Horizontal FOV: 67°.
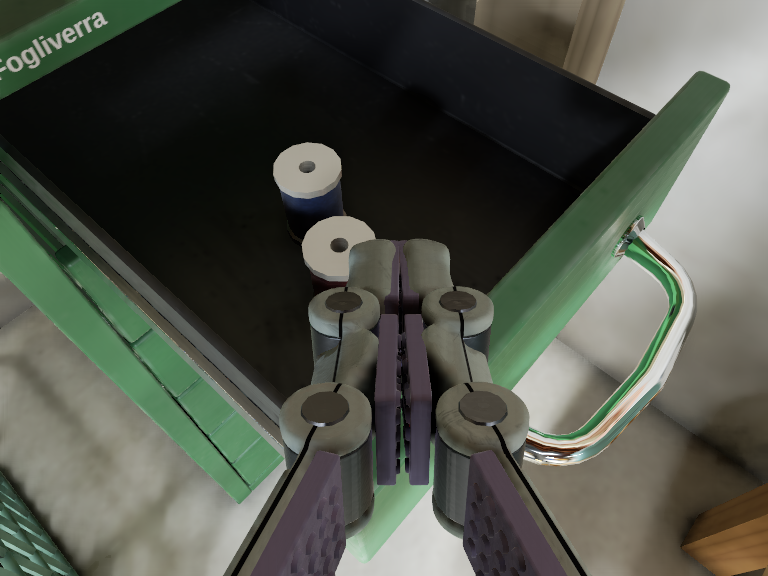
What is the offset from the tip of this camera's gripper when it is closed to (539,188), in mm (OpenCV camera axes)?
(82, -60, 179)

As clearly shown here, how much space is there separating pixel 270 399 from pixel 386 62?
0.247 meters

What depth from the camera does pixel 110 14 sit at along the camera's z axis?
0.830ft

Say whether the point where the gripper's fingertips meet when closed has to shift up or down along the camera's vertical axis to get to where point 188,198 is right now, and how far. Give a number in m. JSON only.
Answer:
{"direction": "up", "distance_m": 0.055}

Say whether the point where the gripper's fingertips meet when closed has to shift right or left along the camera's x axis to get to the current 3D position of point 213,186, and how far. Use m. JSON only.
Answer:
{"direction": "left", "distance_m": 0.099}

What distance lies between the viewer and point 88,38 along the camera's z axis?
0.252m

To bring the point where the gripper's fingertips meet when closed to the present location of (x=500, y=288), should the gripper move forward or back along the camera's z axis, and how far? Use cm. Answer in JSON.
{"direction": "forward", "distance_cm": 5.0}

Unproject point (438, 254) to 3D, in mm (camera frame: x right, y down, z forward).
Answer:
(13, -8, 140)

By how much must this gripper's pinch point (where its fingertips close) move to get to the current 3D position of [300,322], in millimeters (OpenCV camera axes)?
(-43, 11, 137)

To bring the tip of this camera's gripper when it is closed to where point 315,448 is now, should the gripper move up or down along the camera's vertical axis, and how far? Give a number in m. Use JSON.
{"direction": "down", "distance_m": 0.019}

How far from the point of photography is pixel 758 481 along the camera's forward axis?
734 millimetres

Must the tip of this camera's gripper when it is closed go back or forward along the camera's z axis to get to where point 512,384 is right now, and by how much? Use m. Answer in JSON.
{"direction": "forward", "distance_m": 0.115}

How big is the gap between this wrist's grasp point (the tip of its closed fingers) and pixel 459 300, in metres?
0.023

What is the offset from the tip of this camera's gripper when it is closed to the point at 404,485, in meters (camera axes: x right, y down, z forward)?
(0.003, 0.057, 0.045)

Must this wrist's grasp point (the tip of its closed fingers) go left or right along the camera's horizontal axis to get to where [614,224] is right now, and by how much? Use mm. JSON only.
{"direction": "right", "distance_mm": 79}

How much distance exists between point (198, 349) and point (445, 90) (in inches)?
8.14

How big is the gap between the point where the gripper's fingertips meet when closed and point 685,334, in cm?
14.2

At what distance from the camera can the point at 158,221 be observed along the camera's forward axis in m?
0.310

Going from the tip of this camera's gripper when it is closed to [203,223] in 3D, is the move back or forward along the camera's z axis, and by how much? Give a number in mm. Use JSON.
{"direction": "forward", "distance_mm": 169}

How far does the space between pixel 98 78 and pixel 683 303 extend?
1.192 feet
